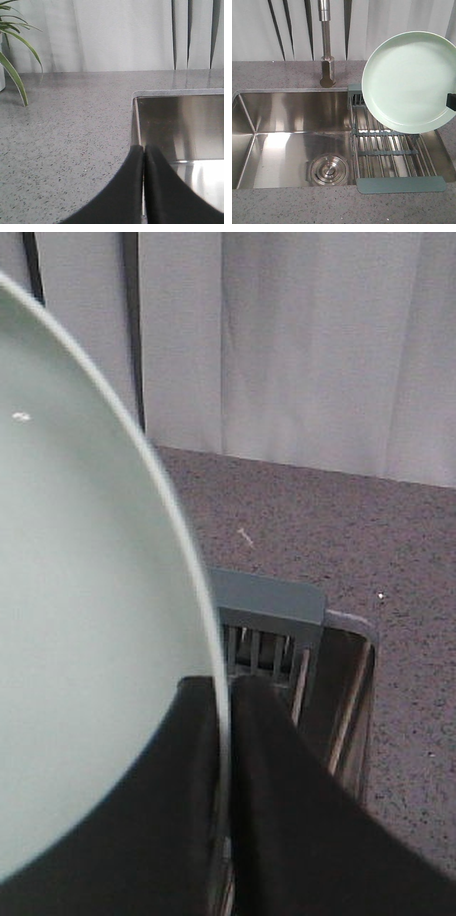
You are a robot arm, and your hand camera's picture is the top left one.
gripper tip distance to the plant seen at x=13, y=69: 43.2cm
